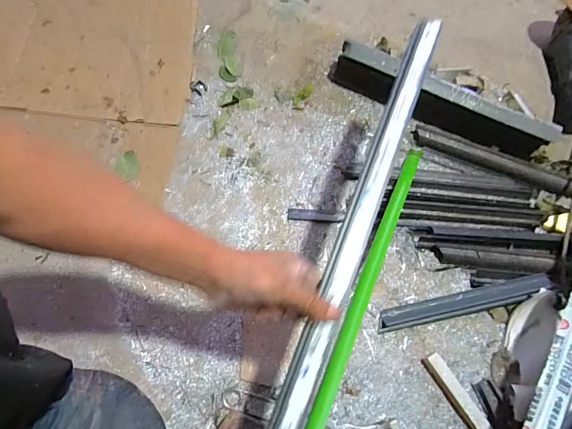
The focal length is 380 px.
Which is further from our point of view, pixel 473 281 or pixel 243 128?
pixel 243 128

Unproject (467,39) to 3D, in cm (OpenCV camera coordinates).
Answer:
(34.1, -33.0, 76.8)

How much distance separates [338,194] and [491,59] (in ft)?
1.270

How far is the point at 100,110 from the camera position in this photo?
2.350ft

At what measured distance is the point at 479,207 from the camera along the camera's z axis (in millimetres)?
669

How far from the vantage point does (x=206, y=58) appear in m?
0.758

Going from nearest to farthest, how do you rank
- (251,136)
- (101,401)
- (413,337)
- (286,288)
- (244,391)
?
(286,288) → (101,401) → (244,391) → (413,337) → (251,136)

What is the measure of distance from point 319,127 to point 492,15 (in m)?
0.443

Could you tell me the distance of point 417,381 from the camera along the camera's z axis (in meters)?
0.561

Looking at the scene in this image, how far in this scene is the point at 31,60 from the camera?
2.456 feet

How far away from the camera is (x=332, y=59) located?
0.748 meters

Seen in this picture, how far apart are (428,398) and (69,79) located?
0.849 metres

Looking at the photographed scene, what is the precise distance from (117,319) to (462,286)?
0.547 metres

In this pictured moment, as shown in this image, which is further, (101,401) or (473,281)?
(473,281)

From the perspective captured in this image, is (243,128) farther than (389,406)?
Yes

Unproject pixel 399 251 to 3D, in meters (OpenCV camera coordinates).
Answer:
(0.188, 0.064, 0.639)

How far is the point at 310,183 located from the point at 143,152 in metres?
0.306

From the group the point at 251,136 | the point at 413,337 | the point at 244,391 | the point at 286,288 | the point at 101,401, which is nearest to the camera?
the point at 286,288

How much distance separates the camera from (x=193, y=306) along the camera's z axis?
1.883ft

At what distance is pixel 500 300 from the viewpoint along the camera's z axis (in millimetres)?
594

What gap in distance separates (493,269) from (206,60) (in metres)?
0.642

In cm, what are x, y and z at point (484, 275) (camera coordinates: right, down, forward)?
(31.8, 10.0, 62.4)

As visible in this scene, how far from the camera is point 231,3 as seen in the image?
2.514 feet
